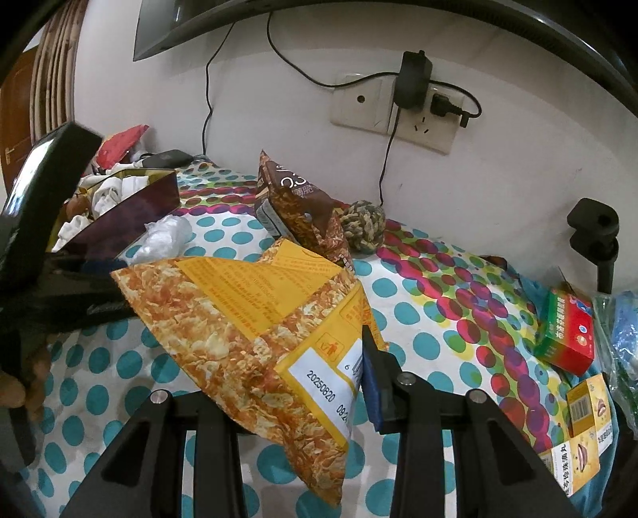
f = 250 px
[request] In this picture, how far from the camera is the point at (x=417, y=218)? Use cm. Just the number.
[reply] 32.0
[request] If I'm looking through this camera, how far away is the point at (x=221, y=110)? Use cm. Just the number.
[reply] 38.1
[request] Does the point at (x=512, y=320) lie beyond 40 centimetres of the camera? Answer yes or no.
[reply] No.
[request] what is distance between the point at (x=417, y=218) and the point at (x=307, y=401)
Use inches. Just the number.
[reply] 12.2
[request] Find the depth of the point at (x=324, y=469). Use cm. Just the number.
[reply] 6.3
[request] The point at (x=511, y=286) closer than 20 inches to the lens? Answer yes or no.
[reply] Yes.
